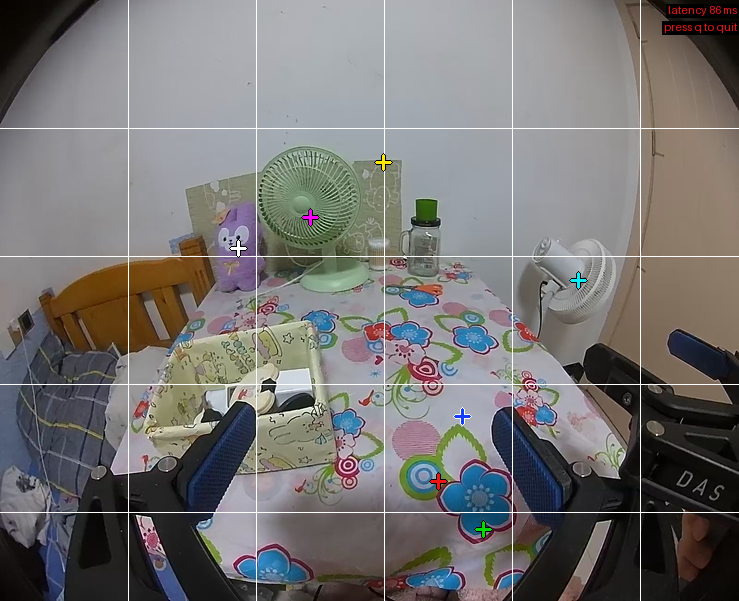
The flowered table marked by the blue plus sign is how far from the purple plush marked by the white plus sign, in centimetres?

About 60.4 cm

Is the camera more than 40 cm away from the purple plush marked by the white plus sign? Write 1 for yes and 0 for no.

1

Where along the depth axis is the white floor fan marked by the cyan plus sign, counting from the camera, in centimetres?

About 68.1 cm

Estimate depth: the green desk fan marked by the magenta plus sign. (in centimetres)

About 50.4 cm

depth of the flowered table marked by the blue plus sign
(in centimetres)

About 33.2 cm

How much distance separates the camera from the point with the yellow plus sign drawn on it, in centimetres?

About 65.2 cm

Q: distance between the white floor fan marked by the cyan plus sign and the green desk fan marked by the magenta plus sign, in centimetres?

About 75.6 cm

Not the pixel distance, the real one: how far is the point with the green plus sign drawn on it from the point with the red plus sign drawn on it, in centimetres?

About 7.4 cm

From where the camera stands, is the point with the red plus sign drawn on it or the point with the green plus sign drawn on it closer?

The point with the green plus sign drawn on it

